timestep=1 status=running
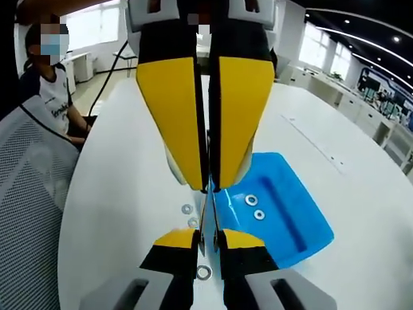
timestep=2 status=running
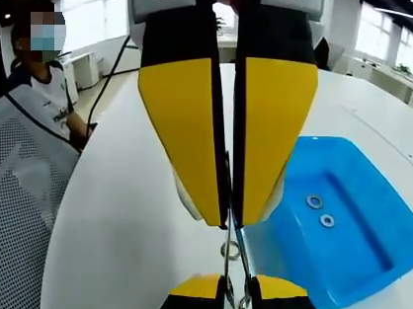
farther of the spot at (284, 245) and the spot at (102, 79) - the spot at (102, 79)
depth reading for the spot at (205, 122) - 2.1 in
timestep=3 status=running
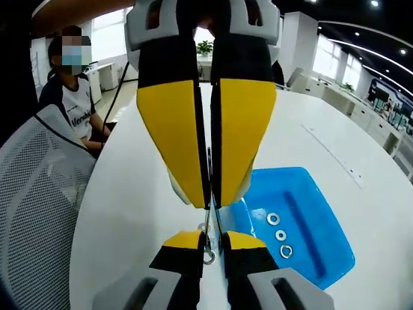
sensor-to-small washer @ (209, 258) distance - 6.0 in
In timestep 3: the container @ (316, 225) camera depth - 6.4 in
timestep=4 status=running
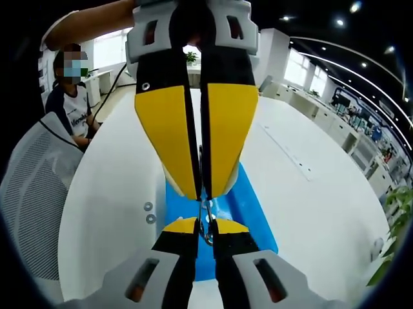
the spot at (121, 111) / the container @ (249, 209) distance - 21.7 in
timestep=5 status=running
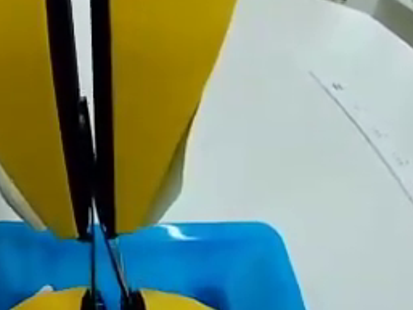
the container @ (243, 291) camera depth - 5.9 in
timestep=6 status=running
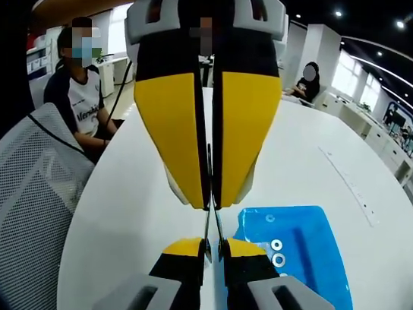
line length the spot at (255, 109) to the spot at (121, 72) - 171.8 in
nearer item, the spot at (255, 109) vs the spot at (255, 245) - the spot at (255, 109)
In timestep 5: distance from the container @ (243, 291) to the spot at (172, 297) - 2.5 in
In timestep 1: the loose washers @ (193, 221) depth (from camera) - 8.2 in
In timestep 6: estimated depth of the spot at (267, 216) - 6.4 in
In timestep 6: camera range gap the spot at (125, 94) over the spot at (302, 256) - 105.7 in
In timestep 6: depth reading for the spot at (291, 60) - 128.7 in
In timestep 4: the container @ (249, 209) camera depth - 7.2 in
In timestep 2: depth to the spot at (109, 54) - 146.4 in
